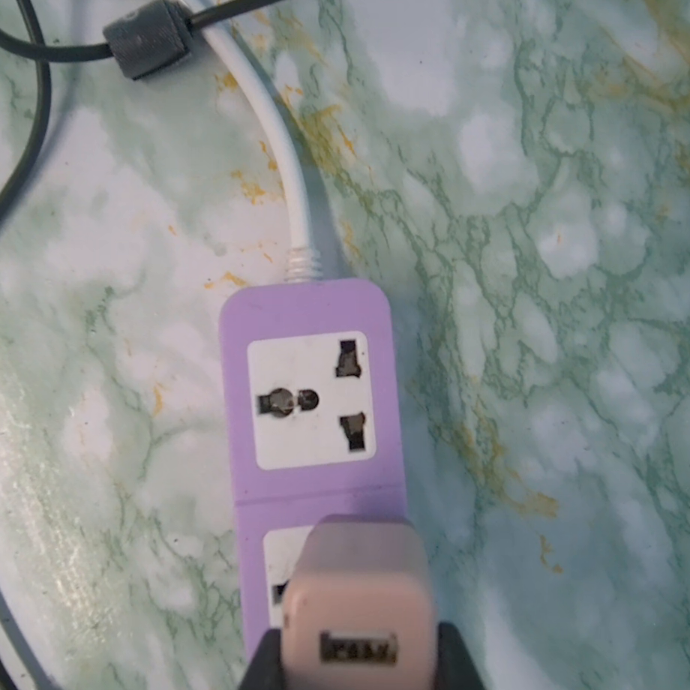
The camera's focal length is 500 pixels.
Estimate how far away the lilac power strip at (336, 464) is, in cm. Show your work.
True span ≈ 4.6 cm
Endpoints: (231, 472), (402, 459)
Apparent span = √((402 − 231)² + (472 − 459)²) = 171 px
Depth = focal length × true span / apparent span = 500 × 4.6 / 171 = 13.5 cm
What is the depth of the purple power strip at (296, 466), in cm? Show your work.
True span ≈ 4.6 cm
Endpoints: (231, 472), (402, 458)
Apparent span = √((402 − 231)² + (472 − 458)²) = 172 px
Depth = focal length × true span / apparent span = 500 × 4.6 / 172 = 13.4 cm
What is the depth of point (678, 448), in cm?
17.2
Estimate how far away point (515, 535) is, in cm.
16.8
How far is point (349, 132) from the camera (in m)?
0.167
